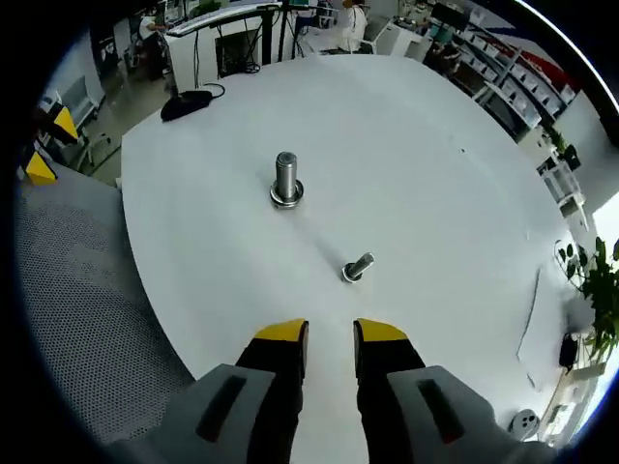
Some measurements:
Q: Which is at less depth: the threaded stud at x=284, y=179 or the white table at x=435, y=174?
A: the threaded stud
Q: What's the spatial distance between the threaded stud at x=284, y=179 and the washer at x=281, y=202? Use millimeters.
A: roughly 32 mm
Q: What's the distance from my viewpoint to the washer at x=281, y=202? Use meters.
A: roughly 0.212 m
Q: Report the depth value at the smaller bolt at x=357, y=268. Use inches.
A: roughly 7.1 in
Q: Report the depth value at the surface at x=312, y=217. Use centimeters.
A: roughly 22.5 cm
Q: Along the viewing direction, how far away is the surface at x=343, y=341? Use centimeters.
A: roughly 17.4 cm
